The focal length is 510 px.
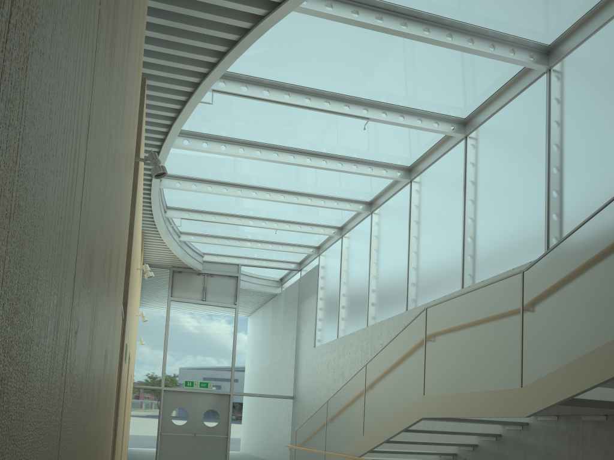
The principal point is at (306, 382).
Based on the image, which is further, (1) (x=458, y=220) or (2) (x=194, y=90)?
(1) (x=458, y=220)

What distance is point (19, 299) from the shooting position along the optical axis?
553 millimetres

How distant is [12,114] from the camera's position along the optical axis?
470mm

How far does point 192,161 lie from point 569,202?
6.44 metres

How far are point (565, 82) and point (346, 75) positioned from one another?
2.72 m

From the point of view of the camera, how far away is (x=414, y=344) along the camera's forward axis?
5.96 metres

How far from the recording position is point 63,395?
36.9 inches

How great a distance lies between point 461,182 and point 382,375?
3.69 metres

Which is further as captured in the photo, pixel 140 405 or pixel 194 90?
pixel 140 405

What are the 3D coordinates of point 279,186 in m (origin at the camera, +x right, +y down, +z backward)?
(-0.57, -4.00, -10.40)

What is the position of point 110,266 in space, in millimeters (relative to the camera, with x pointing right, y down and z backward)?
(-722, -427, -1872)

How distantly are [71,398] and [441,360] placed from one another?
15.6 ft

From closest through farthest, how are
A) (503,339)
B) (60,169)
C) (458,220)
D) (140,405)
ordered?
1. (60,169)
2. (503,339)
3. (458,220)
4. (140,405)

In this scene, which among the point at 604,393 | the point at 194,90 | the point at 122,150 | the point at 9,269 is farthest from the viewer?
the point at 194,90

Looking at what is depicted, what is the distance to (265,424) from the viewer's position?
1541 centimetres

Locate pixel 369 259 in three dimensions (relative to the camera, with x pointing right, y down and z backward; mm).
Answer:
(1374, -2707, -11173)

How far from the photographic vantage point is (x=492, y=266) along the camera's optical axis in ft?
23.6

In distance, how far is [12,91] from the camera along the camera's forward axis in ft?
1.52

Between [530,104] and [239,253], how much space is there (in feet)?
32.1

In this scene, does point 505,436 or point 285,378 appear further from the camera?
point 285,378

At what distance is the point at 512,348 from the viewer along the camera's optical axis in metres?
4.38

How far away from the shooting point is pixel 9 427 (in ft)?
1.82

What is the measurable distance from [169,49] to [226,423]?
10.7 meters
